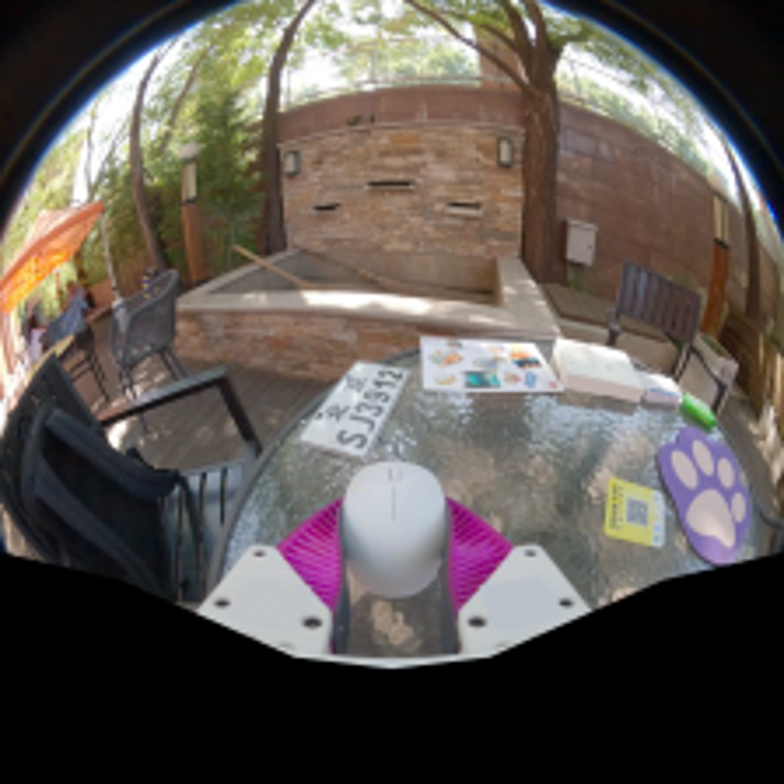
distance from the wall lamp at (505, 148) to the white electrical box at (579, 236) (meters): 1.13
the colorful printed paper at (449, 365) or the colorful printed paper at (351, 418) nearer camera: colorful printed paper at (351, 418)
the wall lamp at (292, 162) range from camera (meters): 2.53
